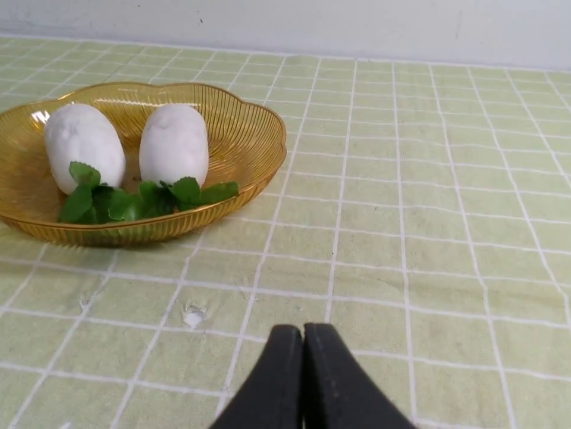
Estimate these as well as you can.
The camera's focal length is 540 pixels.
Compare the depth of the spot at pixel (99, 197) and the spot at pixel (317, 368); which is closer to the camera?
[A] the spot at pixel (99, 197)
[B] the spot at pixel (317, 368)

[B] the spot at pixel (317, 368)

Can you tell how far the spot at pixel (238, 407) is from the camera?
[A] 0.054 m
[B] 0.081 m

[B] 0.081 m

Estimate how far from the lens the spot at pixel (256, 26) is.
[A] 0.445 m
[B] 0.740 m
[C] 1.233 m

[B] 0.740 m

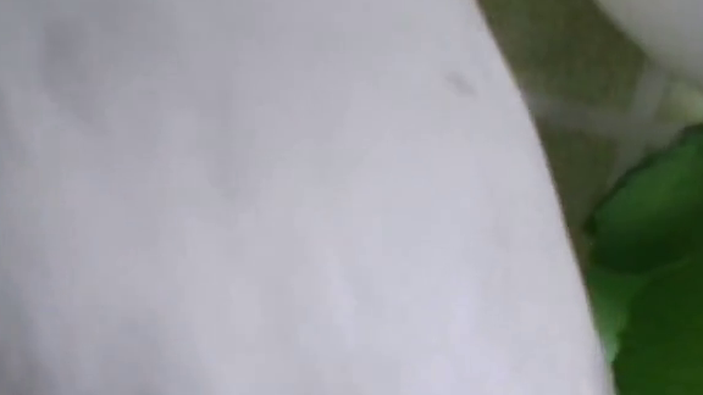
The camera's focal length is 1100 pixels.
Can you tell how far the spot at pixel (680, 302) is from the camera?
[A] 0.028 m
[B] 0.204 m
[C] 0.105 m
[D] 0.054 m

[C] 0.105 m

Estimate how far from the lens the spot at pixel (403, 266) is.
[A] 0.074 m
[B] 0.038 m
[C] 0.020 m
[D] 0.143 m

[A] 0.074 m

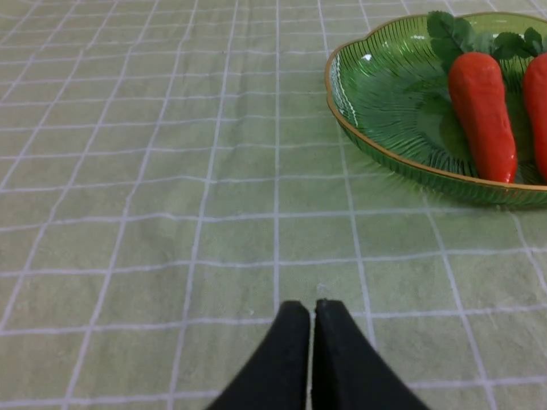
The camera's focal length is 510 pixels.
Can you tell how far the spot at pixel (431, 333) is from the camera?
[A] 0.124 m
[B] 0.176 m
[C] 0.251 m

[C] 0.251 m

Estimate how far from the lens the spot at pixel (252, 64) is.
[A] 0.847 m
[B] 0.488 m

[B] 0.488 m

